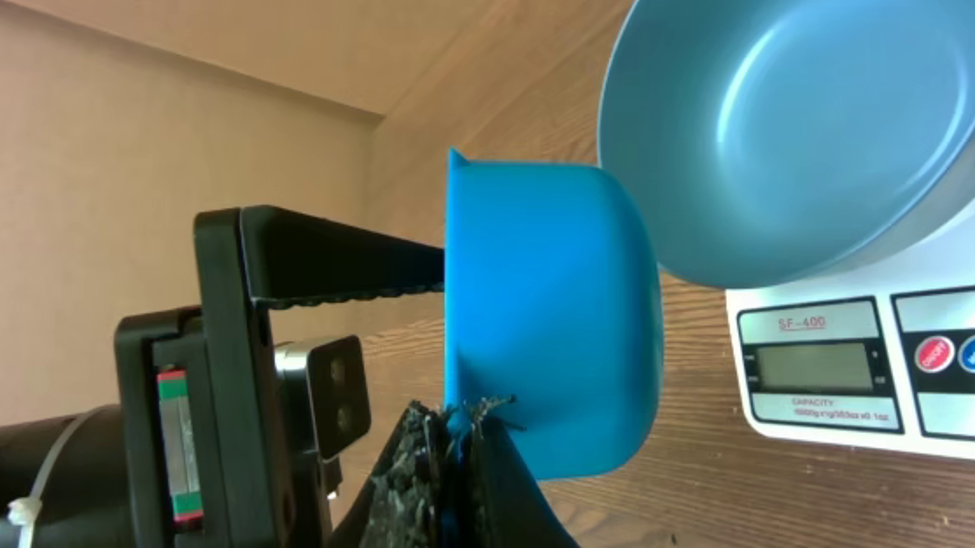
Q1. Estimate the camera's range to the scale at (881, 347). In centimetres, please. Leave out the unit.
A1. 23.4

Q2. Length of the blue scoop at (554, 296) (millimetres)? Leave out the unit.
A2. 68

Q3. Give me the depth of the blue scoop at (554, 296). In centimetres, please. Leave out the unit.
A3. 10.9

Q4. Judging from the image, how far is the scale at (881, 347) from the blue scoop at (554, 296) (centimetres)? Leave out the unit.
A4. 20.3

